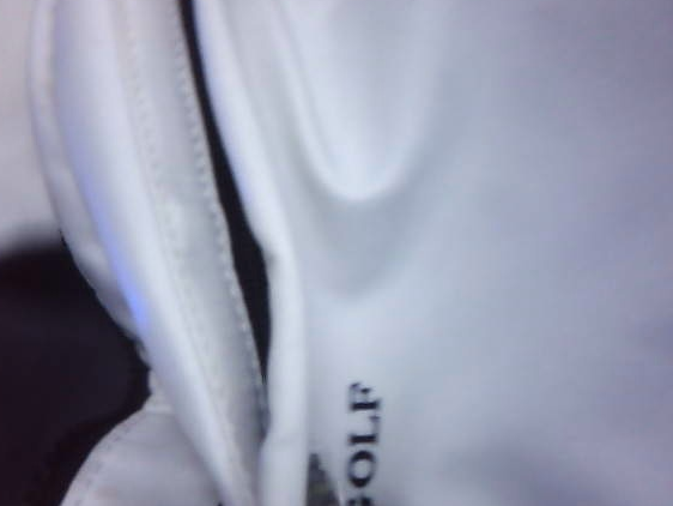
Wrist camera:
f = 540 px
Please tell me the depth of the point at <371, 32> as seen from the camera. 0.147 meters
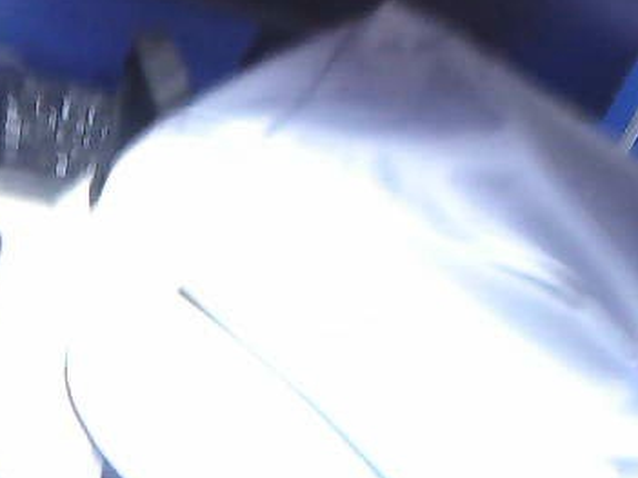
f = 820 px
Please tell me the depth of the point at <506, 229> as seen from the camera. 0.471 meters
